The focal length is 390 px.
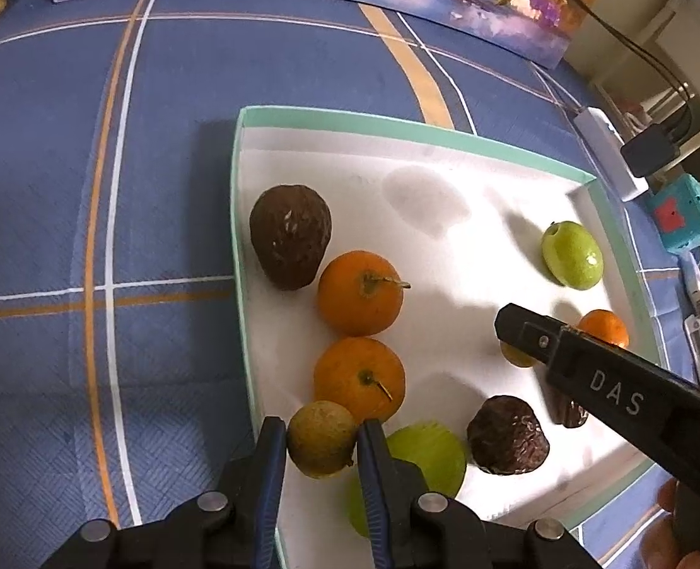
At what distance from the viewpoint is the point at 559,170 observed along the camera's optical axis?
0.870 feet

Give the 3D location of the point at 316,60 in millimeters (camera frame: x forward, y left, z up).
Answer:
(240, 20, 159)

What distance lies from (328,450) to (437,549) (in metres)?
0.053

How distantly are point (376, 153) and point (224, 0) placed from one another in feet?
0.667

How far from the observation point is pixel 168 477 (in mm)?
124

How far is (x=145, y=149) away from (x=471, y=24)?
383 mm

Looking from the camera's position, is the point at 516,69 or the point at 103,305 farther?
the point at 516,69

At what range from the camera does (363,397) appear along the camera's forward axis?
0.442ft

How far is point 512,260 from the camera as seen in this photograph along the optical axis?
0.759 ft

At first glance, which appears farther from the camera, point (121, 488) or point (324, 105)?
point (324, 105)

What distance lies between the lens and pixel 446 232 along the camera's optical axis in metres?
0.218

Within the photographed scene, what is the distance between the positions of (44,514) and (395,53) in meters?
0.370

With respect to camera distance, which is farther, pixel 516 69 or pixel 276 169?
pixel 516 69

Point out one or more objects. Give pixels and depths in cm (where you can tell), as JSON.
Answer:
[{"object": "dark brown avocado", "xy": [290, 236], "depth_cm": 15.2}, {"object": "white tray", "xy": [241, 236]}, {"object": "green apple", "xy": [572, 255], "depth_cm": 21.8}, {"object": "green fruit", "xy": [427, 460]}, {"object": "small yellow-brown fruit", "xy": [321, 439], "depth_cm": 10.9}, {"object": "wrinkled brown fruit", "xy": [507, 436], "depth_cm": 14.8}]

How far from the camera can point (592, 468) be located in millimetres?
199

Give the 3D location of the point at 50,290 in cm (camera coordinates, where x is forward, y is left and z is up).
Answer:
(13.2, 12.9, 0.1)

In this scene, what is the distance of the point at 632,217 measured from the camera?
1.143ft

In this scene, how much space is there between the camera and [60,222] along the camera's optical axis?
0.143 metres
